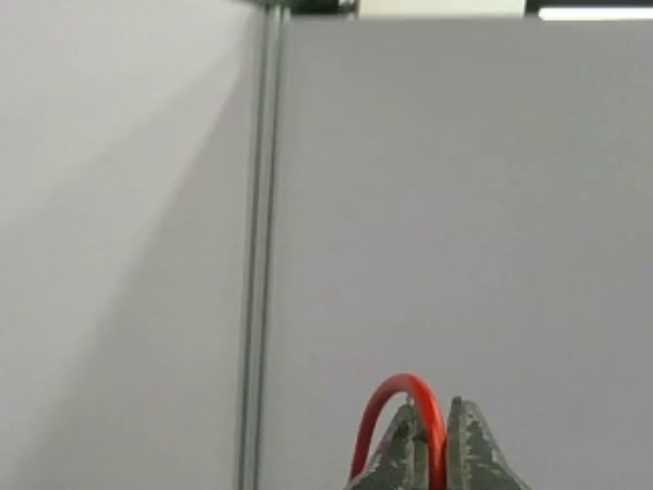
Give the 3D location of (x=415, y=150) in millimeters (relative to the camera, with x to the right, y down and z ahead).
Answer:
(113, -118, 1016)

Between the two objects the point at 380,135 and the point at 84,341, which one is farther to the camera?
the point at 380,135

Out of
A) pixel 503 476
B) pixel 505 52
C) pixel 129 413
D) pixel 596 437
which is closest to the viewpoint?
pixel 503 476

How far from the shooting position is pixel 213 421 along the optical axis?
3.727ft

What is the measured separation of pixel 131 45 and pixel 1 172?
0.217 meters

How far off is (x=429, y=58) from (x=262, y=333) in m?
0.447

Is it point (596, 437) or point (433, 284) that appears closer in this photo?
point (596, 437)

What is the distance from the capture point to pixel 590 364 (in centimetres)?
88.7

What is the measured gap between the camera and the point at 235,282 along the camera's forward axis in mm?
1151

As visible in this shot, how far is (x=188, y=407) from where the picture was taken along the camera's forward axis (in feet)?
3.596

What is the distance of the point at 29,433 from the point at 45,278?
16.9 cm

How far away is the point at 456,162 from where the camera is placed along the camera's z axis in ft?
3.227

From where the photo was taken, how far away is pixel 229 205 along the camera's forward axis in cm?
112.5

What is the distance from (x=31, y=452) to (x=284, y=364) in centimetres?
35.6

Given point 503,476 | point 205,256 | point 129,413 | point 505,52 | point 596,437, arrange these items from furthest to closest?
1. point 205,256
2. point 129,413
3. point 505,52
4. point 596,437
5. point 503,476

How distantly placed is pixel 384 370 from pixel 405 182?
24.6 cm

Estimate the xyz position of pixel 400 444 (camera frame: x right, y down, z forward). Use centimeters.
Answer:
(1.1, 3.0, 11.8)

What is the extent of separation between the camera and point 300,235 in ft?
3.673

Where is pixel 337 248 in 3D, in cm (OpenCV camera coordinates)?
(1.7, 0.5, 108.5)

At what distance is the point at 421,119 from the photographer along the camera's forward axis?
1010mm

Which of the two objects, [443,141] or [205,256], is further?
[205,256]

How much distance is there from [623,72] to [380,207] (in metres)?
0.344

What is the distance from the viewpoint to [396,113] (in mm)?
1029
